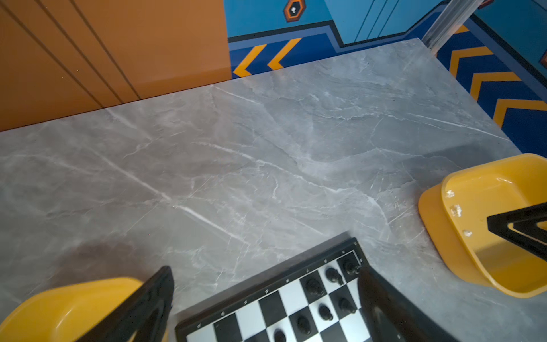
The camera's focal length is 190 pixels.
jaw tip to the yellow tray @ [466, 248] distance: 13 inches
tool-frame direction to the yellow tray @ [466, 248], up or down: down
